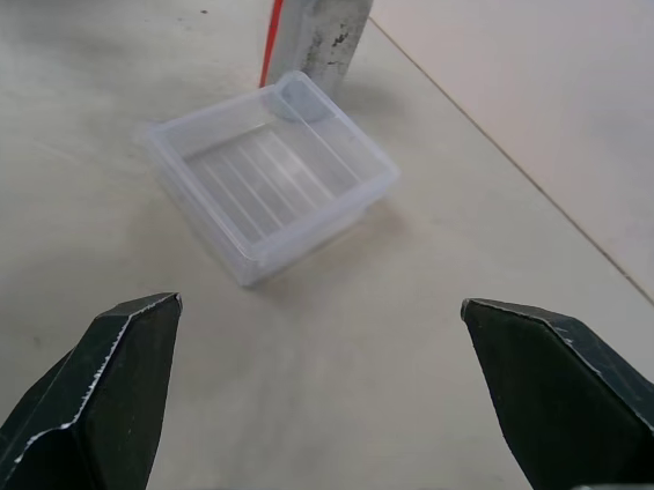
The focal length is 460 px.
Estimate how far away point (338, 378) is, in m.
0.217
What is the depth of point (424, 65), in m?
0.357
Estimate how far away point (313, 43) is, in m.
0.257
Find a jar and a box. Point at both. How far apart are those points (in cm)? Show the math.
Jar: at (323, 34), depth ≈ 25.4 cm
Box: at (269, 184), depth ≈ 26.8 cm
Offset in the image plane ≈ 8.8 cm
Depth offset = 26.8 - 25.4 = 1.4 cm
Straight-line distance = sqrt(offset in the image plane^2 + depth offset^2) = sqrt(8.8^2 + 1.4^2) = 8.9 cm
